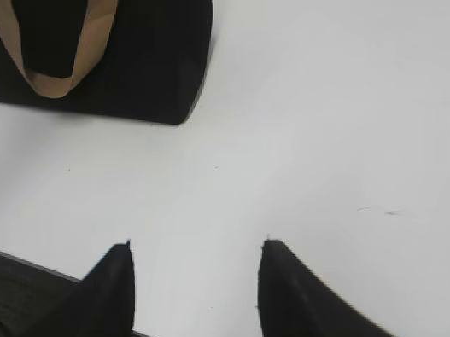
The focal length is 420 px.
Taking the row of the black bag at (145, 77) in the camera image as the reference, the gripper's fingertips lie below it.
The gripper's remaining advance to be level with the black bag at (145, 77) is 31.7 centimetres.
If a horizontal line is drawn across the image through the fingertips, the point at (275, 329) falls below it.
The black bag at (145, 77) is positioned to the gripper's left.
